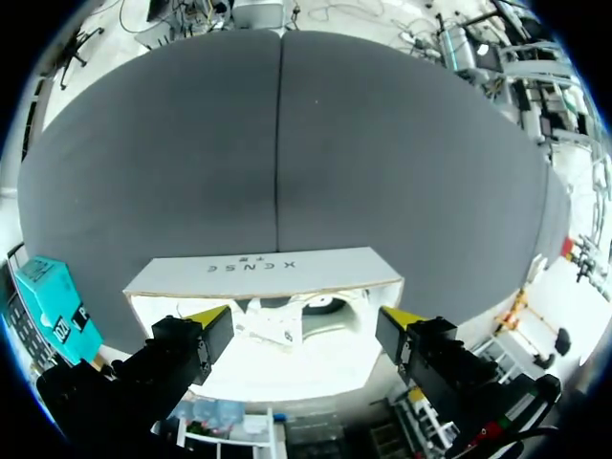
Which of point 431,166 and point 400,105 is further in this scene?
point 431,166

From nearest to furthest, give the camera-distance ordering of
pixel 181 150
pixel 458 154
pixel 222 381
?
1. pixel 181 150
2. pixel 222 381
3. pixel 458 154

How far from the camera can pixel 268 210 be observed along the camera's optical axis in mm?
279

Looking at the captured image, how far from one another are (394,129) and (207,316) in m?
0.33

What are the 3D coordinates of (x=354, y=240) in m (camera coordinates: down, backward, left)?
(0.009, -0.314, -0.075)

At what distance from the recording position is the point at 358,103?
24.3cm

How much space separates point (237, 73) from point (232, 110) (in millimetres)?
61

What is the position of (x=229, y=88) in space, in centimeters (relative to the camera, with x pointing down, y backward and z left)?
(-20.2, -21.0, 10.7)

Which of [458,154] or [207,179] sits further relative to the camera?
[458,154]

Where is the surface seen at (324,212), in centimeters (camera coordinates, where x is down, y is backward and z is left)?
(-3.2, -29.2, -2.6)

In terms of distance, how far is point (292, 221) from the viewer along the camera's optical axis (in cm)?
28.9

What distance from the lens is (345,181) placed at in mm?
280

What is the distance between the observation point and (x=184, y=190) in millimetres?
249

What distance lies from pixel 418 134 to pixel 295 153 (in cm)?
20.8

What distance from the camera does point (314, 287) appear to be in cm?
22.1

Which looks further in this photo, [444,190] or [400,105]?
[444,190]

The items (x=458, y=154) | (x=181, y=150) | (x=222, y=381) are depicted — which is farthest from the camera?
(x=458, y=154)

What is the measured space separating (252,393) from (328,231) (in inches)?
13.21

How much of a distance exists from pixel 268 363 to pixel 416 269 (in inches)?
12.62

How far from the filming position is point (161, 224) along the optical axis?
0.26 meters

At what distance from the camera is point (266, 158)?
254mm

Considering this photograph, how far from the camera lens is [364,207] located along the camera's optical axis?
0.30 meters

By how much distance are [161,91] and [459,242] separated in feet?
2.08
